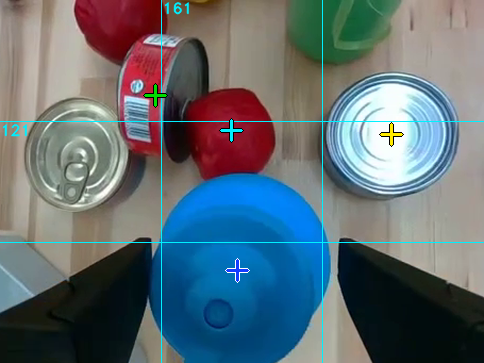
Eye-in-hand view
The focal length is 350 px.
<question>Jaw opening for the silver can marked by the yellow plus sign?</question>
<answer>8.3cm.</answer>
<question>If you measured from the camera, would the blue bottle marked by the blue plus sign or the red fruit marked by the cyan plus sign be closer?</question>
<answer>The blue bottle.</answer>
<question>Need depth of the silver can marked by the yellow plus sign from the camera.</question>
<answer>22.5cm.</answer>
